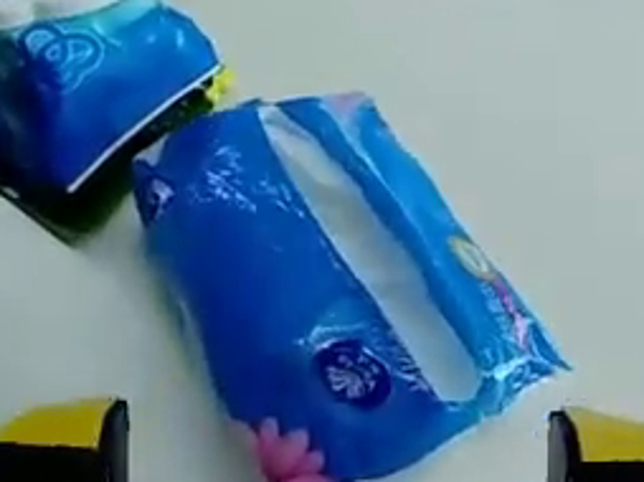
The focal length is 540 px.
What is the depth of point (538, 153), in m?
0.277
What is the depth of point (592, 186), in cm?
26.8
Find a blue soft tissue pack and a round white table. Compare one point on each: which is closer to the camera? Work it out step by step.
Blue soft tissue pack: at (353, 293), depth ≈ 13.1 cm
Round white table: at (569, 92), depth ≈ 32.5 cm
Compare the depths: 13.1 < 32.5
Answer: blue soft tissue pack
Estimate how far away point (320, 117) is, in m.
0.171
